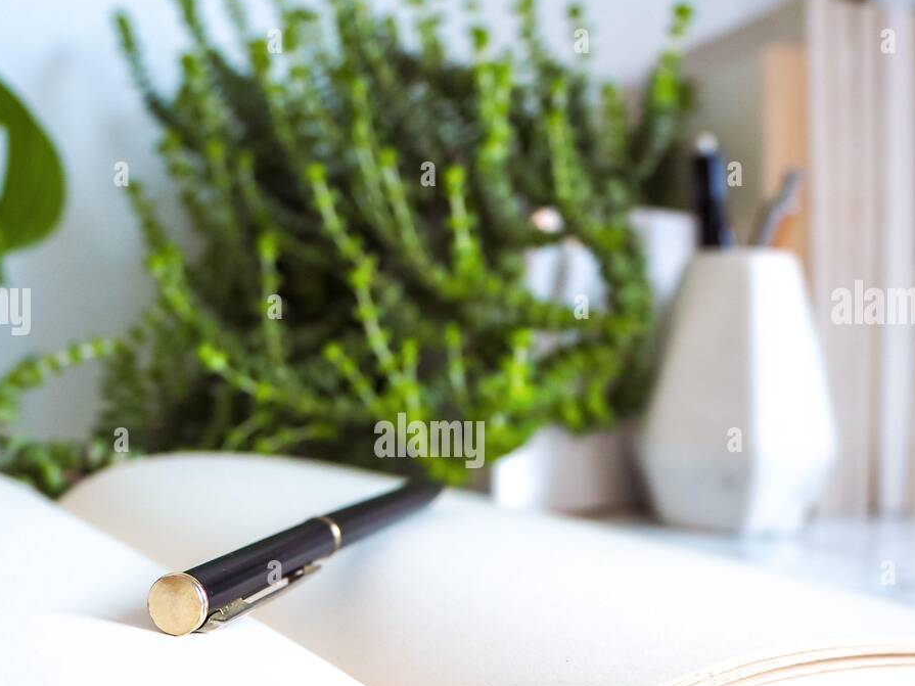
Query: Identify the one closer to the camera: the pen clip or the stack of books.
Result: pen clip
Query: The white vase at column 600, row 452 vs the black pen at column 273, row 562, which is nearer the lens?
Result: black pen
Query: Is the surface at column 445, row 104 at less than 10 in from the camera? Yes or no?
Result: no
Query: Tell me the distance from the camera to the surface at column 900, row 127. (in inches) Leave out the unit.
Result: 23.4
Query: Not the pixel distance, the real one: how far is the pen clip at column 257, row 598 from the stack of books at column 864, row 211? (in inches) Leave out the unit.
Result: 13.5
Query: how far the white vase at column 600, row 452 from the black pen at column 273, row 562
(in inches) Leave out the unit.
Result: 11.0
Query: what depth is the surface at column 907, row 132 at
(in inches) Leave out the unit.
Result: 23.4
Query: How far do you reckon the surface at column 900, row 127 is from the surface at column 445, row 104? (in inches) Leave out the unit.
Result: 6.5
